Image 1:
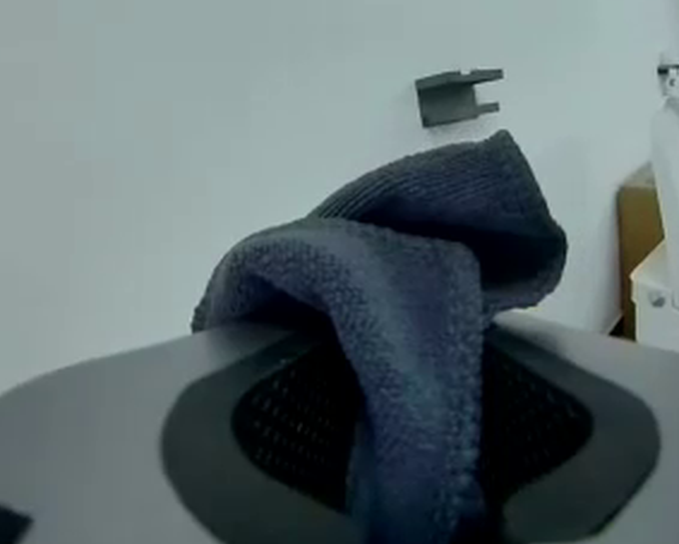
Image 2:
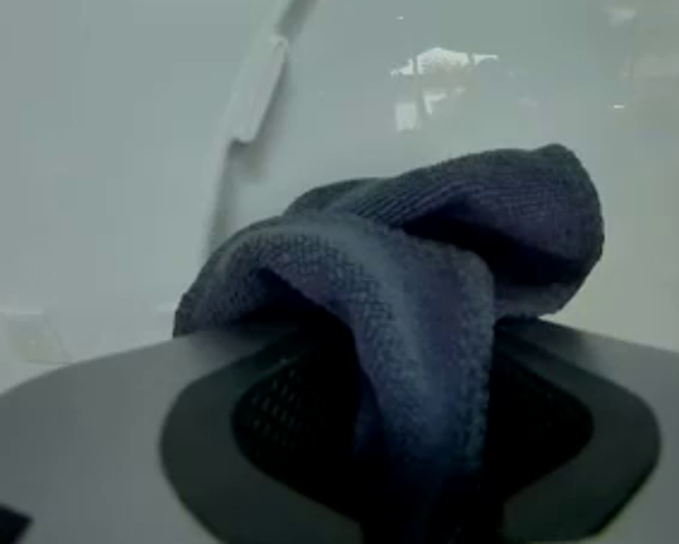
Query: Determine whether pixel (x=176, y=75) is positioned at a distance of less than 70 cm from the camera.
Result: Yes.
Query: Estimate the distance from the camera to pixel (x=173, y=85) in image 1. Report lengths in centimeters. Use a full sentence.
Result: From where the picture was taken, pixel (x=173, y=85) in image 1 is about 44.0 cm away.
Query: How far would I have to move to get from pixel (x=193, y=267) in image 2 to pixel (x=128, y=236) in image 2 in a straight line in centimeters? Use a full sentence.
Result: The distance separating pixel (x=193, y=267) in image 2 and pixel (x=128, y=236) in image 2 is roughly 8.7 cm.
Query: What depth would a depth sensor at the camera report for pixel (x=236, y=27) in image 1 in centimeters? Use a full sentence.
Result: Pixel (x=236, y=27) in image 1 has a depth from the camera of 44.7 cm.
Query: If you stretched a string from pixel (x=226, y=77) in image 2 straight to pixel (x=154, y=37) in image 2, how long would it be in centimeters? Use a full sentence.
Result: Pixel (x=226, y=77) in image 2 and pixel (x=154, y=37) in image 2 sit about 8.8 cm from each other.
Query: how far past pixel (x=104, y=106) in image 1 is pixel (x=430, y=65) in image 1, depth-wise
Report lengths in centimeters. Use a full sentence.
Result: The depth of pixel (x=430, y=65) in image 1 minus the depth of pixel (x=104, y=106) in image 1 comes out to 19.9 cm.
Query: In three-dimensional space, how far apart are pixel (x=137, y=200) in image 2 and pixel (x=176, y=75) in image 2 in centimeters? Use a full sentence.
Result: The distance of pixel (x=137, y=200) in image 2 from pixel (x=176, y=75) in image 2 is about 15.3 cm.
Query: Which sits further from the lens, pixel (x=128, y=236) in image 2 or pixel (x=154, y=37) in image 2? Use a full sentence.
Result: Of pixel (x=154, y=37) in image 2 and pixel (x=128, y=236) in image 2, the one sitting further away is pixel (x=128, y=236) in image 2.
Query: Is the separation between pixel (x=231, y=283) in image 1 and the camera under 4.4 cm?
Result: No.
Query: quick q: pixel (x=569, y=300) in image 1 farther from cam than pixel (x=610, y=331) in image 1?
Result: No.
